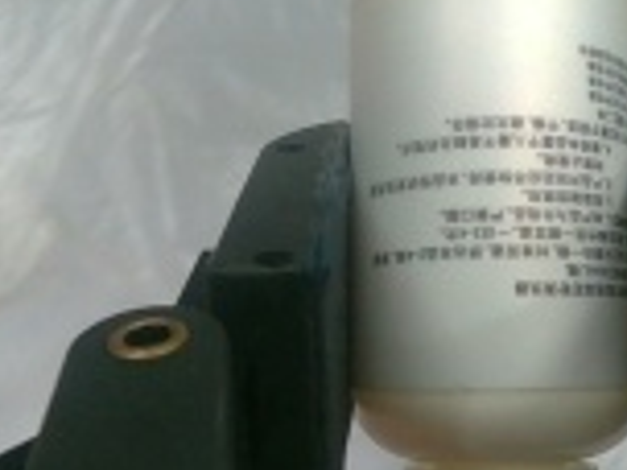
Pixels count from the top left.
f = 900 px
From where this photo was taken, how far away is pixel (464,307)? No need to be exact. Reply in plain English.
Its depth is about 8 centimetres.
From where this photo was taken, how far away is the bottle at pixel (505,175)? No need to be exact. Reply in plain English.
Its depth is about 8 centimetres.
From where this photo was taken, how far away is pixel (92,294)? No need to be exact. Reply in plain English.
Its depth is about 26 centimetres.
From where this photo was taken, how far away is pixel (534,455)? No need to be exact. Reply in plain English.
Its depth is about 9 centimetres.
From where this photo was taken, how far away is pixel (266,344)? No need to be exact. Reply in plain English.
Its depth is about 7 centimetres.
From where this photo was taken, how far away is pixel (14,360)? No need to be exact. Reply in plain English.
Its depth is about 25 centimetres.
